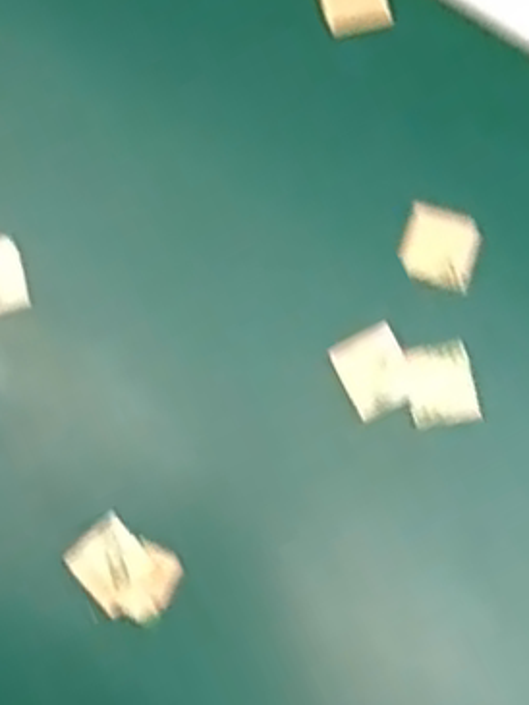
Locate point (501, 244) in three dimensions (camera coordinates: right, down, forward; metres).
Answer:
(0.067, -0.031, 0.344)

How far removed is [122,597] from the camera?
27.1 centimetres

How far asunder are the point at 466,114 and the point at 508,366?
7.7cm

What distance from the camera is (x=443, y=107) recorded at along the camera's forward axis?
0.32 metres

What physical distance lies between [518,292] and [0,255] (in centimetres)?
15.1

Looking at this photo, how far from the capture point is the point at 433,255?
0.29 meters

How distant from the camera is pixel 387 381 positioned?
28.0 centimetres

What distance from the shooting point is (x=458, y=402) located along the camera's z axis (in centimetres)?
28.2

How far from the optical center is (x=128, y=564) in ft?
0.89

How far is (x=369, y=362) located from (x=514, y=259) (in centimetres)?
8.5

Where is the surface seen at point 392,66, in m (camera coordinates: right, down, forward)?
(0.034, -0.075, 0.317)

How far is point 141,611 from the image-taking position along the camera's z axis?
0.895 feet

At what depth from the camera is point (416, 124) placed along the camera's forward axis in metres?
0.33

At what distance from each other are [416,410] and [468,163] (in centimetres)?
8.4

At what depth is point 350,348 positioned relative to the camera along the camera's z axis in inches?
11.13

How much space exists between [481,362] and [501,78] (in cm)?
8.6

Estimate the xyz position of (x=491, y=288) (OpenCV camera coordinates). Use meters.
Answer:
(0.065, -0.019, 0.351)
